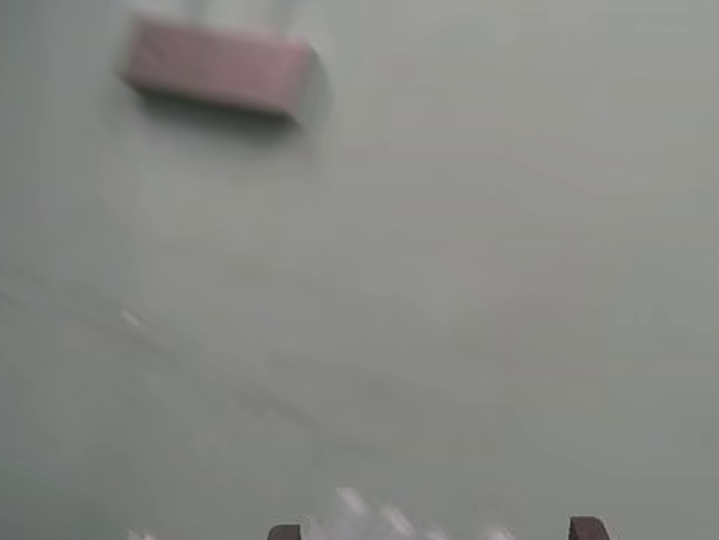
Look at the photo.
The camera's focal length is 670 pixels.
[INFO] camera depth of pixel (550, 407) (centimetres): 64.8
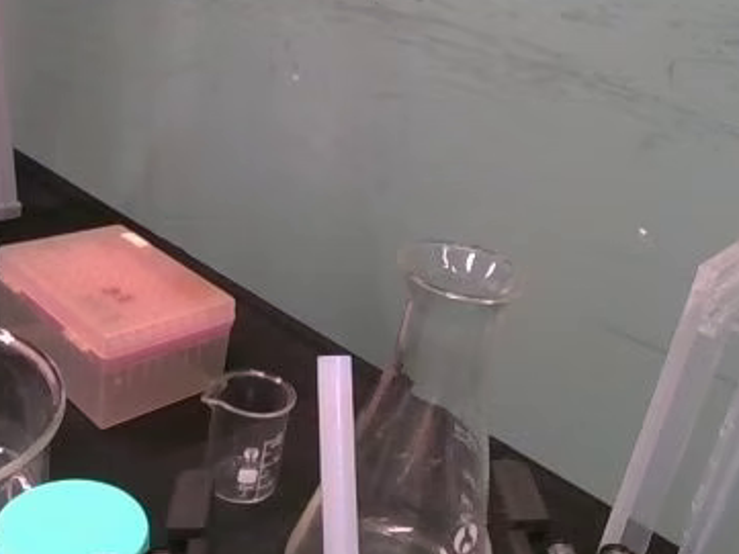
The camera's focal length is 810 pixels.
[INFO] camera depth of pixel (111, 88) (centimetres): 108.4
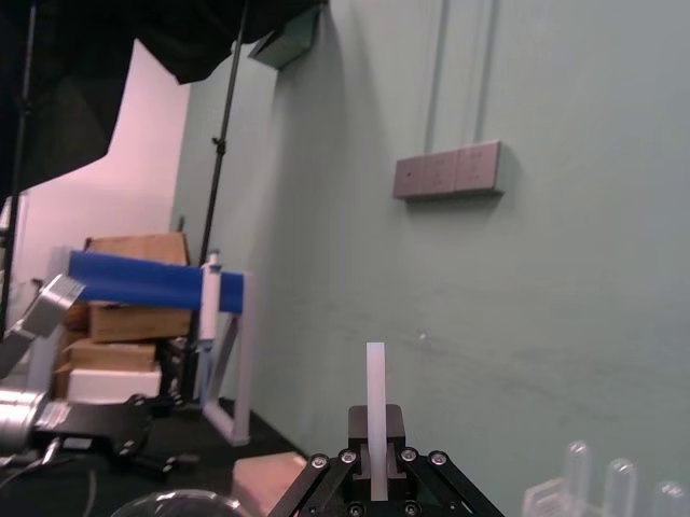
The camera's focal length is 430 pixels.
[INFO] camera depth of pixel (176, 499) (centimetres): 30.5
